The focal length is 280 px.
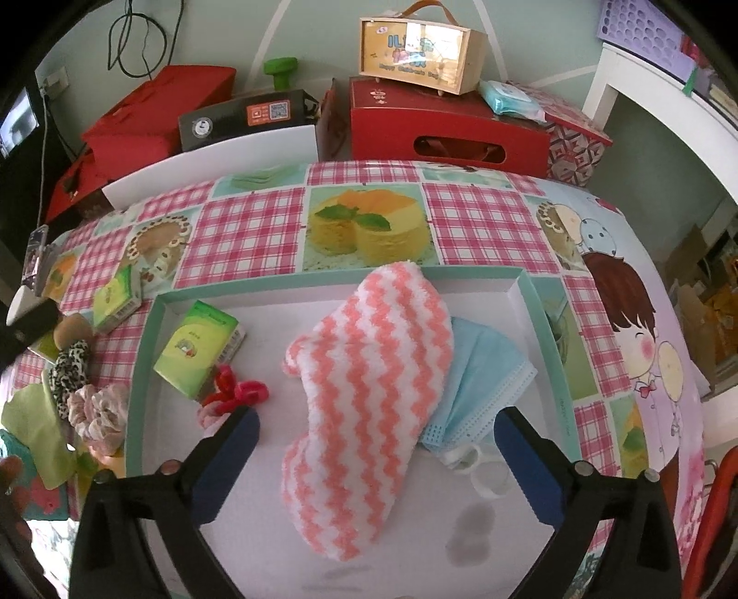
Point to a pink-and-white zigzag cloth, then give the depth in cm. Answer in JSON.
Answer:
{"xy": [369, 396], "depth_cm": 13.9}

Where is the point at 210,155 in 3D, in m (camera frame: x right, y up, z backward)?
(-0.228, 0.236, -0.293)

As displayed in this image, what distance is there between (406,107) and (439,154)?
3.47 inches

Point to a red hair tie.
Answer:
(237, 392)

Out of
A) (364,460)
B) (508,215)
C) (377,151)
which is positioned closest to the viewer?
(364,460)

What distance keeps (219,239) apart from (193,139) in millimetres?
198

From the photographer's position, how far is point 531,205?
27.4 cm

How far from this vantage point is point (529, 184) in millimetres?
299

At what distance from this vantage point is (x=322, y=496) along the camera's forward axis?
0.403 ft

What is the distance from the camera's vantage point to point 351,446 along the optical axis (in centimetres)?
13.1

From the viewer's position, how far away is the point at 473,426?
14.8 centimetres

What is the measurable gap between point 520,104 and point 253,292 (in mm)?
482

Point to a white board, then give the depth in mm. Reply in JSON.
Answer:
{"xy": [212, 166], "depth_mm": 308}

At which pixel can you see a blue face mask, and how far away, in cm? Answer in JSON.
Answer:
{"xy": [484, 383], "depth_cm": 15.8}

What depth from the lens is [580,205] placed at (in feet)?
0.94

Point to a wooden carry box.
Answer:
(419, 55)

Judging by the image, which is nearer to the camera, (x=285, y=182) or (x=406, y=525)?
(x=406, y=525)

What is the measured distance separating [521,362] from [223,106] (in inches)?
17.24

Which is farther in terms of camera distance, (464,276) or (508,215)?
(508,215)

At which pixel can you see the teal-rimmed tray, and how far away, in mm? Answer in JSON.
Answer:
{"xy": [143, 369], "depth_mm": 156}

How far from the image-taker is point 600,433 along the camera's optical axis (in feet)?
0.52

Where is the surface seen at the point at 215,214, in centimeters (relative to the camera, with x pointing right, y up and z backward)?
(-17.3, 12.0, -25.6)

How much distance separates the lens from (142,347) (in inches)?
6.22
